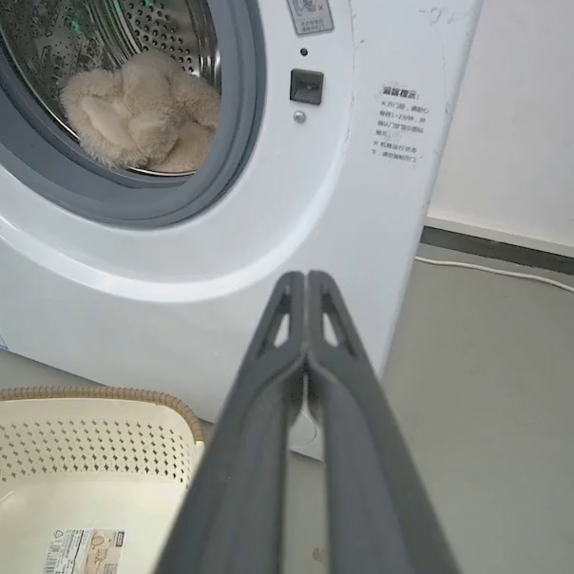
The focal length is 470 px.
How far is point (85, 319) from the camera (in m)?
0.558
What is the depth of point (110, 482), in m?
0.572
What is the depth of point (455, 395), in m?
0.702
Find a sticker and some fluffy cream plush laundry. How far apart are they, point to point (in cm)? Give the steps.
Sticker: at (83, 558), depth ≈ 50.7 cm
Fluffy cream plush laundry: at (142, 108), depth ≈ 52.7 cm
Offset across the image ≈ 50.8 cm
Depth offset = 52.7 − 50.7 = 2.0 cm
Straight-line distance = √(offset across the image² + depth offset²) = √(50.8² + 2.0²) = 50.8 cm
